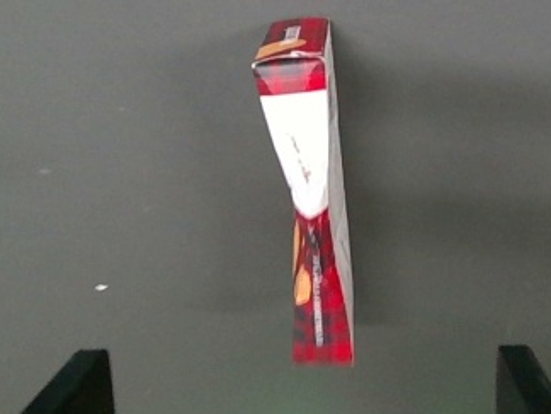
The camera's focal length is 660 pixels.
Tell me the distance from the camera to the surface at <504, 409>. The range from the camera to the surface at <504, 409> is 5.5 inches.
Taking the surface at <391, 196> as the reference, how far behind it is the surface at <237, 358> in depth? The depth of the surface at <237, 358> minus the depth of the surface at <391, 196> comes out to 3.6 inches.
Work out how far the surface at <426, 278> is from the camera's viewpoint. The depth of the surface at <426, 278> is 20.8 inches.
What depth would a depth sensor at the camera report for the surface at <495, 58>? Seen from the camera, the surface at <495, 58> lies at a depth of 17.2 inches.
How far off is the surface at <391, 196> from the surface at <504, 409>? Going straight from the surface at <504, 409> to the surface at <391, 196> covers 14.3 inches.
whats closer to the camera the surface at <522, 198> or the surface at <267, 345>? Of the surface at <522, 198> and the surface at <267, 345>, the one in front from the camera's view is the surface at <522, 198>.
